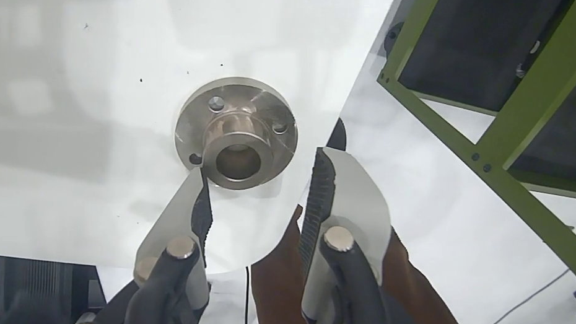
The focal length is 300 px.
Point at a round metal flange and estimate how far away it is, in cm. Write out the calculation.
Pixel: (235, 128)
Edges: (186, 103), (289, 162)
Span in pixels = √((289 - 186)² + (162 - 103)²) = 119 px
True span ≈ 5.3 cm
Depth = focal length × true span / span in pixels = 300 × 5.3 / 119 = 13.4 cm
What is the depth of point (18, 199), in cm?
15.6
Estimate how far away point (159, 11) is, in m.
0.107
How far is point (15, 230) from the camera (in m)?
0.170
